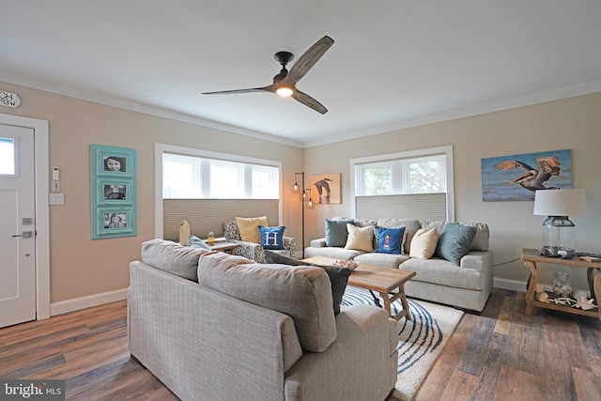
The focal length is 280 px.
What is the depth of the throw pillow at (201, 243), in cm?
257.4
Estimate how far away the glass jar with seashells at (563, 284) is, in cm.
294.1
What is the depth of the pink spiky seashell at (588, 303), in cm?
269.9
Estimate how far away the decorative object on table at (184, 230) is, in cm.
380.3
